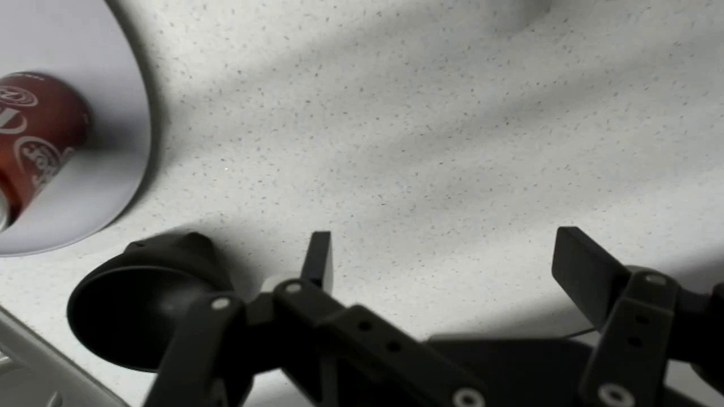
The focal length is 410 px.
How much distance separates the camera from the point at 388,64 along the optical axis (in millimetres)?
286

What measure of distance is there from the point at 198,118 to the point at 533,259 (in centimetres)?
33.0

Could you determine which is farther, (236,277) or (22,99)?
(236,277)

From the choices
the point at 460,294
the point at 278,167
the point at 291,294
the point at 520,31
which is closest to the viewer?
the point at 291,294

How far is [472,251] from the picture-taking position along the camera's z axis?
39.5 cm

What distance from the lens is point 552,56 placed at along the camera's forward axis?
0.296 m

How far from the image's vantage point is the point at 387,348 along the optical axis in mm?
83

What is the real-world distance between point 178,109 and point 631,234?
420mm

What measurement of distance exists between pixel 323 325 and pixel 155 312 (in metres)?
0.326

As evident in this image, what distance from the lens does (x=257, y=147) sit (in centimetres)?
31.0

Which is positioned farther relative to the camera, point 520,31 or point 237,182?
point 237,182

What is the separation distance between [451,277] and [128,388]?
14.57 inches

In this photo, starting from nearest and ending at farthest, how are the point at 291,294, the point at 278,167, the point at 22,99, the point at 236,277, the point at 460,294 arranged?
the point at 291,294, the point at 22,99, the point at 278,167, the point at 236,277, the point at 460,294

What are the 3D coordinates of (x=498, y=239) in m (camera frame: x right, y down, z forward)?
(0.125, 0.038, 0.390)

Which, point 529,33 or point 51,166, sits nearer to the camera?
point 51,166

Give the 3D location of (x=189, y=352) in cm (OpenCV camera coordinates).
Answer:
(-3.8, 3.3, 8.8)

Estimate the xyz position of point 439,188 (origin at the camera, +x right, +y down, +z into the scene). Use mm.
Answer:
(62, -9, 350)

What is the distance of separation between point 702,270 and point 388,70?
1.376 ft

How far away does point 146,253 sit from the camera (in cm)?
29.6

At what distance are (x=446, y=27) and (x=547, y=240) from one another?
0.760ft

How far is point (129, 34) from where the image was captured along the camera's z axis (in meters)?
0.258

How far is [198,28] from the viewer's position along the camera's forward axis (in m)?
0.260

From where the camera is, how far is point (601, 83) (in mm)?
313
